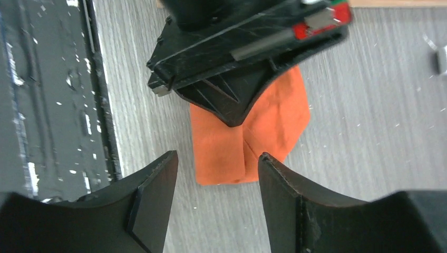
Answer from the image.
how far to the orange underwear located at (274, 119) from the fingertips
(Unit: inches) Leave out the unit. 3.9
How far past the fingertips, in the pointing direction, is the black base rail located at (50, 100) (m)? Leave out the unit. 0.060
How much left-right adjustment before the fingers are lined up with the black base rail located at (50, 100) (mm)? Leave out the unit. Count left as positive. +142
